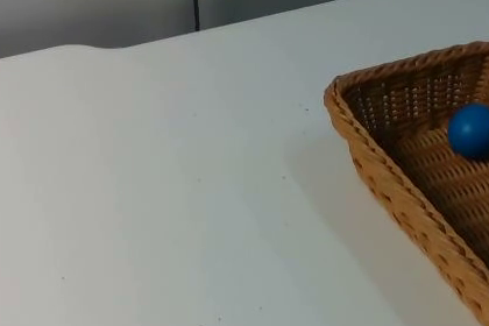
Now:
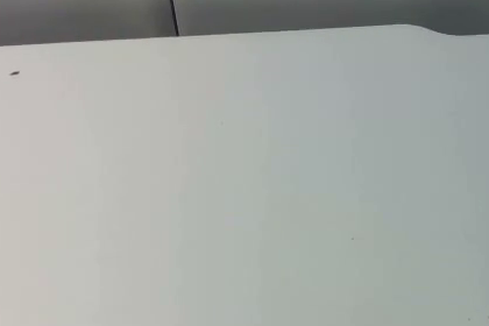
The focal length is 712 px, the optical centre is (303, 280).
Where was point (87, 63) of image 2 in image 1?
out of view
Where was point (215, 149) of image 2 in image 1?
out of view
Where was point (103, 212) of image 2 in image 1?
out of view
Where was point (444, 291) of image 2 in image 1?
[167, 307]
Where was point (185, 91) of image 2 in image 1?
out of view
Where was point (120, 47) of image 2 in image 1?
out of view
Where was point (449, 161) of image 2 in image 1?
[141, 175]
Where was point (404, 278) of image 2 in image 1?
[124, 305]
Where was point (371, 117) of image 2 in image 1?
[48, 146]
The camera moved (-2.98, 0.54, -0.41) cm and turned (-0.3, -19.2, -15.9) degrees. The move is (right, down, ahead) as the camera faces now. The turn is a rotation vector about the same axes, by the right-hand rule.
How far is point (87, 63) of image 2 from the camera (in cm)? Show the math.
Match in image 1: out of view, so can't triangulate
Estimated depth ≈ 74.4 cm
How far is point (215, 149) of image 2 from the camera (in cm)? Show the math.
Match in image 1: out of view, so can't triangulate
Estimated depth ≈ 64.4 cm
